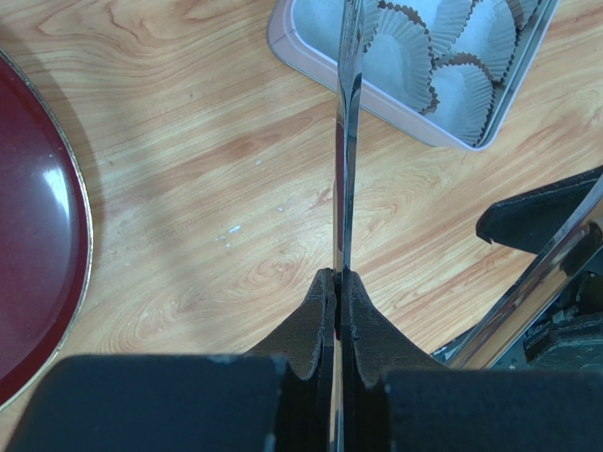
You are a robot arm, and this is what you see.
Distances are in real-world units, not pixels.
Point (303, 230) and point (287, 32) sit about 5.9 inches from each other.
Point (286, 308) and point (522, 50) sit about 11.3 inches from each other.
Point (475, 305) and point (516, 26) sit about 10.5 inches from each other.
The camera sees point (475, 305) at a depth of 16.3 inches.
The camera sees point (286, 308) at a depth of 13.8 inches.
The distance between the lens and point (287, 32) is 9.8 inches.
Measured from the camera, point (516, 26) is 12.7 inches away.
